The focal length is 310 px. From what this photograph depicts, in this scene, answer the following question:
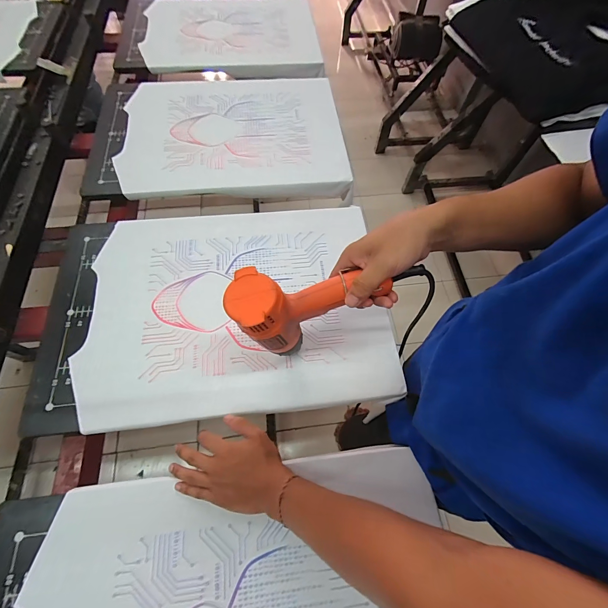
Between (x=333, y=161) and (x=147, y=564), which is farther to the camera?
(x=333, y=161)

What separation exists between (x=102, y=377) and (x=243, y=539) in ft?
1.060

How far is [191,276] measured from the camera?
1.938 ft

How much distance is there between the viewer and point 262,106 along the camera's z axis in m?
0.844

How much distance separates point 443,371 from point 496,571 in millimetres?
212

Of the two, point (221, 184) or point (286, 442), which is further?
point (286, 442)

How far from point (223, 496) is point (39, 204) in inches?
26.61

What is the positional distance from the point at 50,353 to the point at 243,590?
0.468m

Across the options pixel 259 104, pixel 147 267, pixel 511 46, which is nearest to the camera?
pixel 147 267

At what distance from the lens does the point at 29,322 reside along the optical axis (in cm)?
54.8

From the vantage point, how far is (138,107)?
32.64 inches

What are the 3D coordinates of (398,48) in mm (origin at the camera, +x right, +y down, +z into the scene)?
(655, -1770, 2158)

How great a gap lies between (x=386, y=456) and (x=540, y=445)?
0.905 ft

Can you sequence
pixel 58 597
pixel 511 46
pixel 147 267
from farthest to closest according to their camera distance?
1. pixel 511 46
2. pixel 147 267
3. pixel 58 597

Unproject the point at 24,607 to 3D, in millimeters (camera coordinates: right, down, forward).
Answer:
(-339, 369, 379)

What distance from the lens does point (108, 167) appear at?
2.366 ft

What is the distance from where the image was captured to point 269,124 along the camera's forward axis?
2.671 feet

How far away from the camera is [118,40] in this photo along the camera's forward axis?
1000 millimetres

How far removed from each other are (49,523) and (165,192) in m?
0.614

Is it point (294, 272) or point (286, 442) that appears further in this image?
point (286, 442)

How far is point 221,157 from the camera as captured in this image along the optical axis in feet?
2.433

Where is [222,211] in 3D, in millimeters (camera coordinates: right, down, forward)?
(-277, -314, 1059)

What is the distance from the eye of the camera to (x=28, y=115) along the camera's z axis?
737mm
